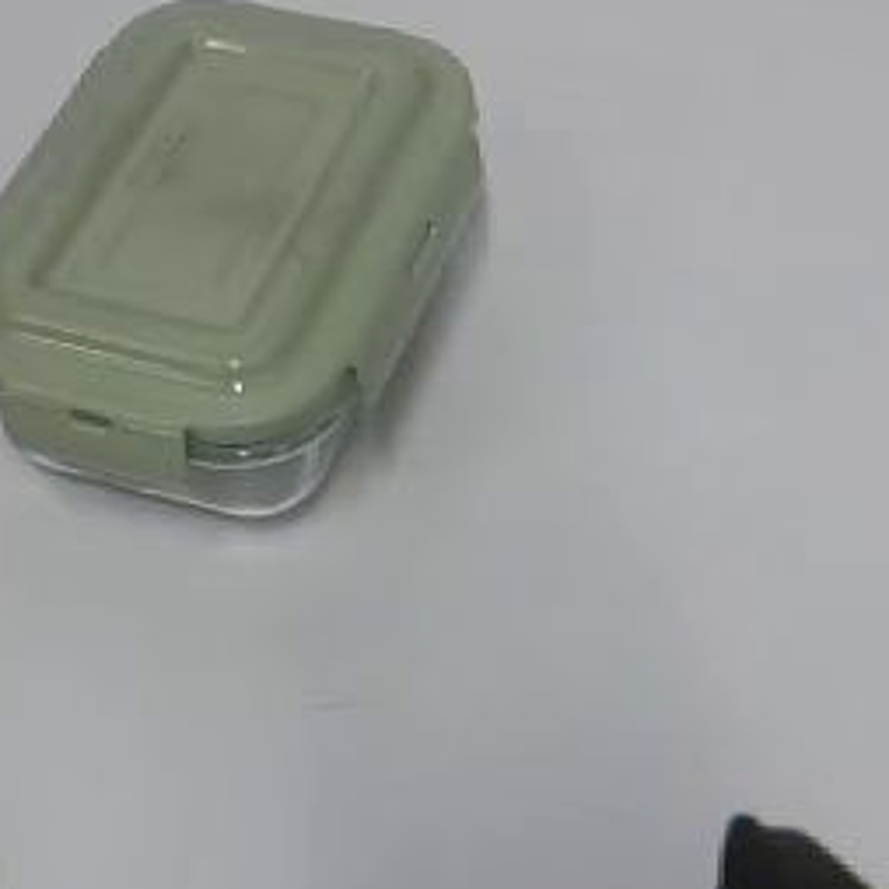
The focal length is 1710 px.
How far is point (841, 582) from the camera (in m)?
0.402
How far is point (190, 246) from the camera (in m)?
0.398
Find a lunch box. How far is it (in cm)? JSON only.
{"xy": [222, 243], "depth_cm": 39.8}
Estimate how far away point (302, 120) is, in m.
0.421
